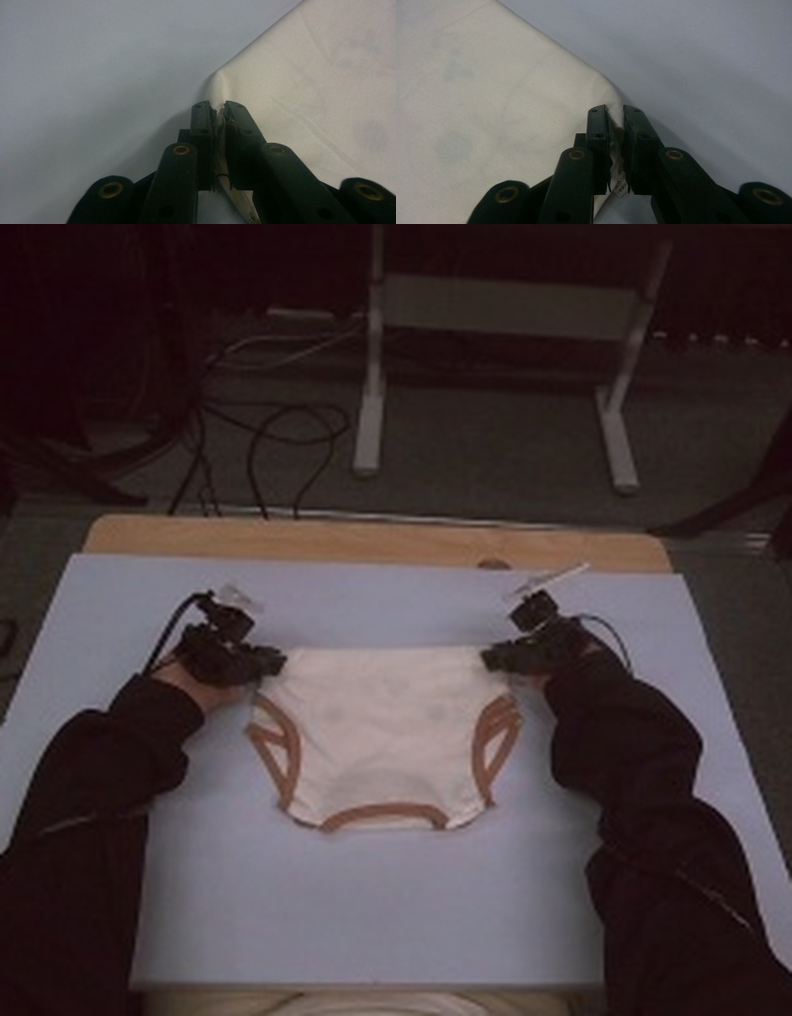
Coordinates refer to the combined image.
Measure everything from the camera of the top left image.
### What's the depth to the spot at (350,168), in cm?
11 centimeters.

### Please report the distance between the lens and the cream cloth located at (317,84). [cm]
13 centimeters.

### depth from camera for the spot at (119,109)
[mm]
111 millimeters.

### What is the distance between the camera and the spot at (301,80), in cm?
13 centimeters.

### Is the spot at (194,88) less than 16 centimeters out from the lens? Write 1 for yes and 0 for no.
1

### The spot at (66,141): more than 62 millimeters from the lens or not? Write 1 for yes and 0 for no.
1

